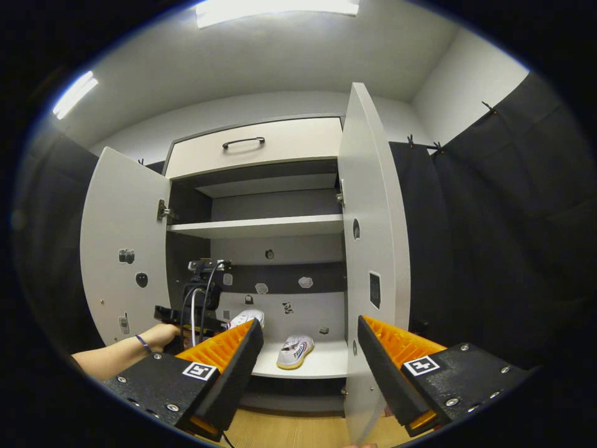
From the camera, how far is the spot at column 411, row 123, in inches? It's about 62.6 in away.
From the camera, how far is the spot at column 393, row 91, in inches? It's about 58.2 in away.
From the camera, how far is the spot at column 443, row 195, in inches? It's about 35.0 in away.
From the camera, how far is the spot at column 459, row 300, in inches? It's about 26.9 in away.
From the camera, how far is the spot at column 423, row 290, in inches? It's about 35.3 in away.
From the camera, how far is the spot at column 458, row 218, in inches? It's about 30.7 in away.
